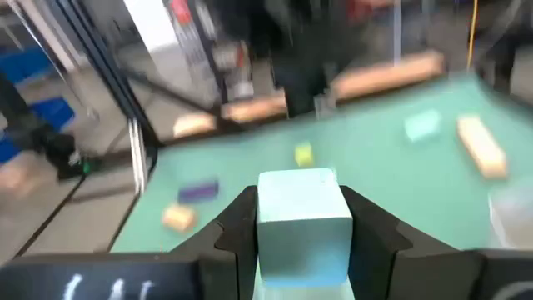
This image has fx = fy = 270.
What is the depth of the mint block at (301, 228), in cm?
8.2
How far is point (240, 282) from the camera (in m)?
0.067
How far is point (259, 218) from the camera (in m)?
0.082
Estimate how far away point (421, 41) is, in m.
2.976
